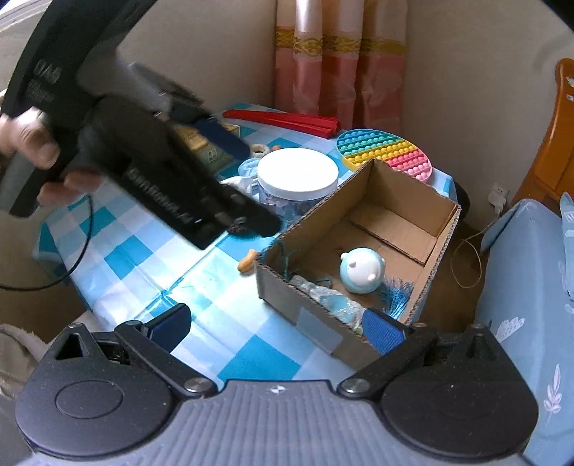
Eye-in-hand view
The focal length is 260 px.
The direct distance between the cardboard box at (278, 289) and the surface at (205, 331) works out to 91 mm.
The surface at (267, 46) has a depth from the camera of 618 mm.
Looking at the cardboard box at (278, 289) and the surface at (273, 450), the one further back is the cardboard box at (278, 289).
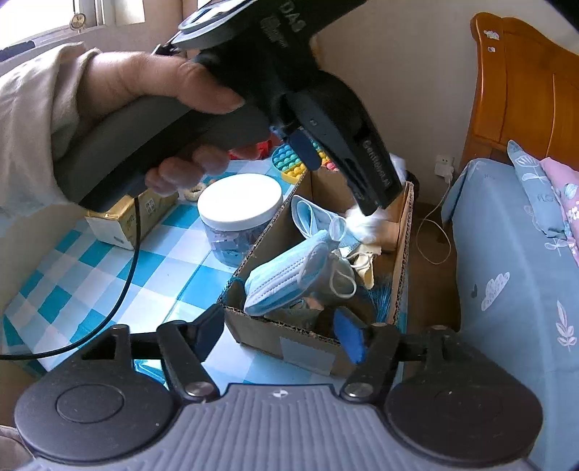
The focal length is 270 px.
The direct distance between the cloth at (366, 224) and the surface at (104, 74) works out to 275 mm.
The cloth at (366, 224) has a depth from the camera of 288 mm.
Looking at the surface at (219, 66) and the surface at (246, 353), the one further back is the surface at (246, 353).
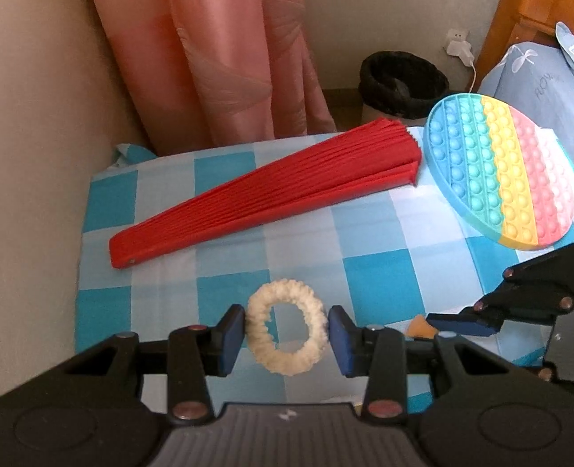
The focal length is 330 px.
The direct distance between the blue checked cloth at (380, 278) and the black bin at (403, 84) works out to 893 mm.
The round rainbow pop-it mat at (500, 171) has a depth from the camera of 281 mm.
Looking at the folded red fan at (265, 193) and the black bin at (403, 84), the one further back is the black bin.
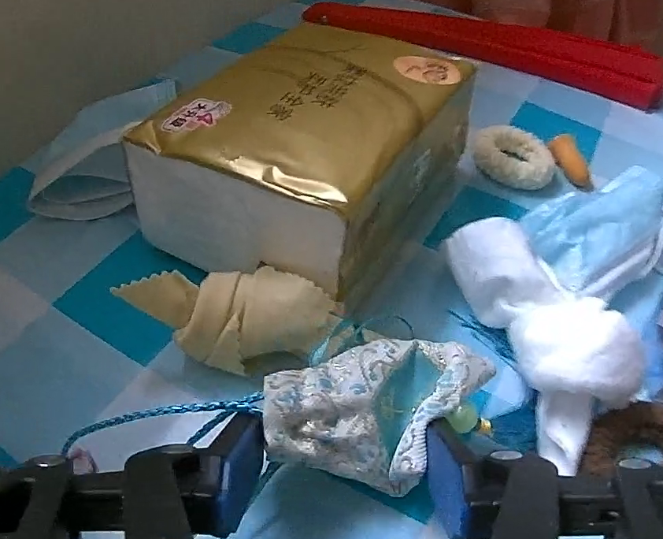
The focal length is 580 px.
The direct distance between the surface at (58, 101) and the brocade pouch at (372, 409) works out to 279 mm.
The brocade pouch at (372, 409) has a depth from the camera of 141 mm.
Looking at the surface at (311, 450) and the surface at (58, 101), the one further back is the surface at (58, 101).
